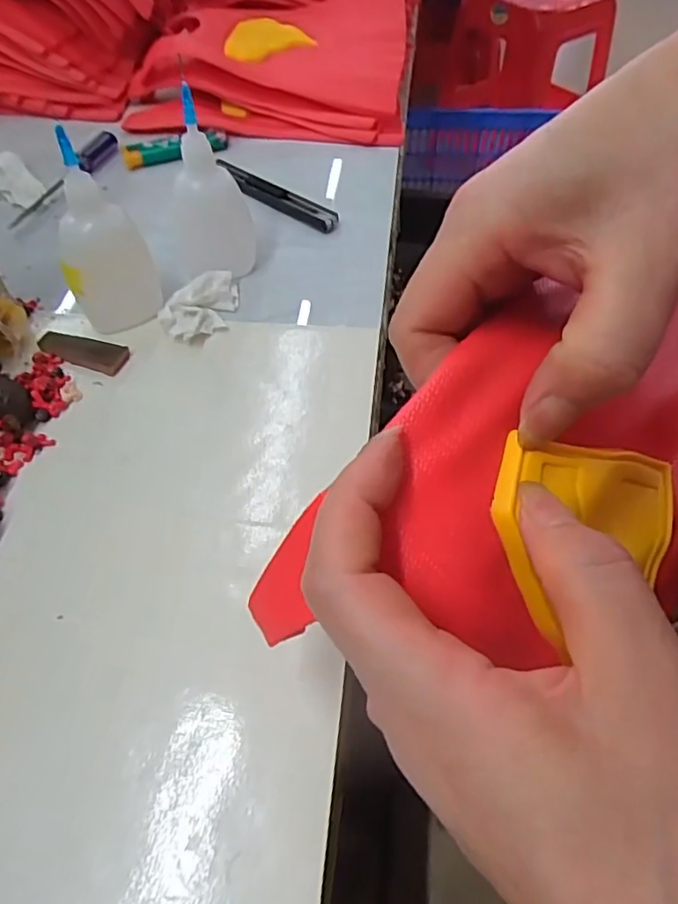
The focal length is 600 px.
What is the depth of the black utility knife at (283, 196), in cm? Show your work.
Opposite edges: (217, 163), (338, 219)
Real span across the view ~ 9.2 cm
Apparent span = sqrt((338 - 217)**2 + (219 - 163)**2) = 133 px
Distance = focal length * real span / apparent span = 600 * 9.2 / 133 = 41.5 cm
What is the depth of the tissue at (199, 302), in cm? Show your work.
Opposite edges: (162, 328), (238, 287)
Real span across the view ~ 4.9 cm
Apparent span = sqrt((238 - 162)**2 + (328 - 287)**2) = 86 px
Distance = focal length * real span / apparent span = 600 * 4.9 / 86 = 34.2 cm
